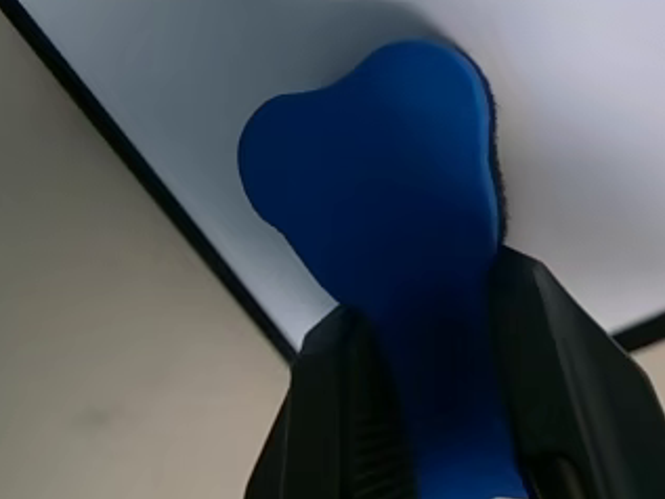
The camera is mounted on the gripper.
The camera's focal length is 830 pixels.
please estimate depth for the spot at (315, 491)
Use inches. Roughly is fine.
Estimated at 4in.
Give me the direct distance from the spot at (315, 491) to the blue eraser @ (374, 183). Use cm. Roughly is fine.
Best guess: 5cm.
